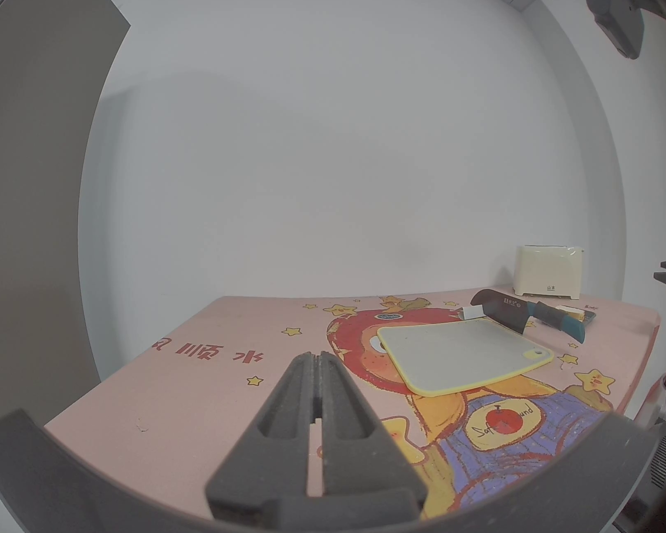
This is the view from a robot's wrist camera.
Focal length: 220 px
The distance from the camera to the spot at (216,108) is 51.5 cm.
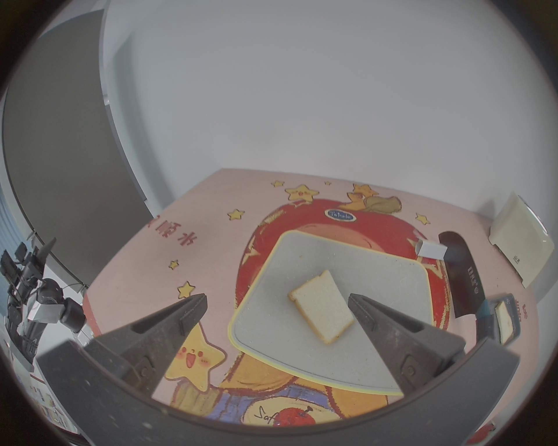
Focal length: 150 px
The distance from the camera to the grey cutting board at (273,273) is 21.1 cm.
